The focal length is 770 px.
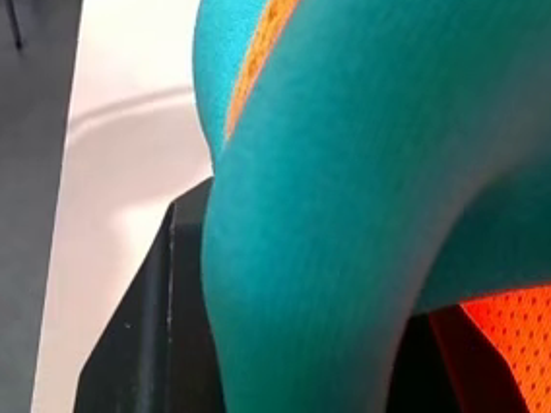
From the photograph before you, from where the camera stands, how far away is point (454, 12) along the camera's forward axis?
0.055 metres

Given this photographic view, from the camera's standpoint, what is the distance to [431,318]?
0.227 feet

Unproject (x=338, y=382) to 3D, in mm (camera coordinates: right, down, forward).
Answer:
(4, 13, 58)

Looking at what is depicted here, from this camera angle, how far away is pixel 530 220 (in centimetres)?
6.5

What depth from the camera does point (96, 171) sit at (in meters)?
0.425

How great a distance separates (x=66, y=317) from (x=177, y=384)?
299 millimetres

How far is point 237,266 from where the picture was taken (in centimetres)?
5.6

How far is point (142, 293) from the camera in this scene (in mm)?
70

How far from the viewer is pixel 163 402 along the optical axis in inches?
2.34

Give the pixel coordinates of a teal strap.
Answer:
[371, 253]

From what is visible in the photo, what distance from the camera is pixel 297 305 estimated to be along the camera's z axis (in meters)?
0.056

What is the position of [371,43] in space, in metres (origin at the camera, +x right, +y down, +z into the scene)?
(0.007, -0.012, 0.055)

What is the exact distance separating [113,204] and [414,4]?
361 mm

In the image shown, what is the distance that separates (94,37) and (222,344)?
511mm
